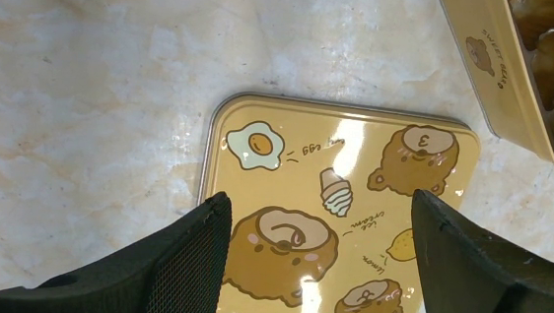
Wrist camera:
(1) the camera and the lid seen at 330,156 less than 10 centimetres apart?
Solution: No
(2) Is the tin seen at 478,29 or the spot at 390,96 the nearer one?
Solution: The tin seen at 478,29
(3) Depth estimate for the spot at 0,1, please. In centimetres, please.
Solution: 20.1 centimetres
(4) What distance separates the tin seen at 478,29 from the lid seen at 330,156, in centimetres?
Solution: 11.2 centimetres
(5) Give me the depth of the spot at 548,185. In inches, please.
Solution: 13.2 inches
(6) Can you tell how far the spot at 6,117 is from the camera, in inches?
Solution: 8.7 inches
